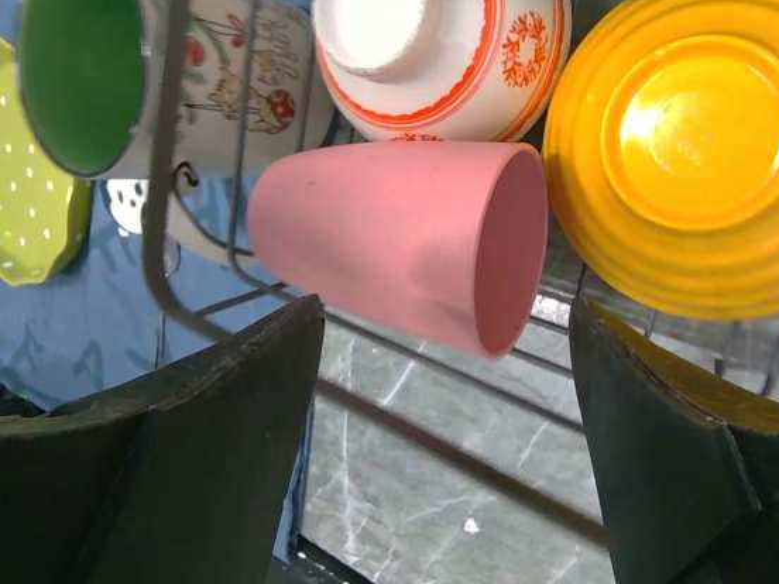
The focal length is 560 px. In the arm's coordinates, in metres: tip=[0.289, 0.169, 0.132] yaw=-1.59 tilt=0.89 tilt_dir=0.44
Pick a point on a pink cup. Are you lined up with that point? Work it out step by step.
Pink cup: at (418, 237)
Going straight down, the gripper lands at: (480, 297)
Gap right in the image ≈ -0.021 m
Gap up in the image ≈ 0.018 m
Image right, in the arm's axes = (cos(yaw), sin(yaw)) = (cos(-1.59), sin(-1.59)) = (-0.019, -1.000)
Image up, in the arm's axes = (-sin(yaw), cos(yaw)) = (1.000, -0.019)
Move = gap right × image right + gap up × image up = -0.021 × (-0.019, -1.000) + 0.018 × (1.000, -0.019) = (0.018, 0.021) m
New position = tip + move = (0.289, 0.169) + (0.018, 0.021) = (0.307, 0.190) m
Distance to move = √(0.018² + 0.021²) = 0.028 m
Lined up (within 0.02 m)? 0.028 ≥ 0.02, so no
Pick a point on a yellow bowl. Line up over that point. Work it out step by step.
Yellow bowl: at (723, 114)
Going straight down, the gripper lands at: (480, 297)
Gap right in the image ≈ 0.063 m
Gap up in the image ≈ 0.053 m
Image right, in the arm's axes = (cos(yaw), sin(yaw)) = (cos(-1.59), sin(-1.59)) = (-0.019, -1.000)
Image up, in the arm's axes = (-sin(yaw), cos(yaw)) = (1.000, -0.019)
Move = gap right × image right + gap up × image up = 0.063 × (-0.019, -1.000) + 0.053 × (1.000, -0.019) = (0.052, -0.064) m
New position = tip + move = (0.289, 0.169) + (0.052, -0.064) = (0.341, 0.105) m
Distance to move = √(0.052² + (-0.064)²) = 0.082 m
Lined up before the move (within 0.02 m)? 0.082 ≥ 0.02, so no
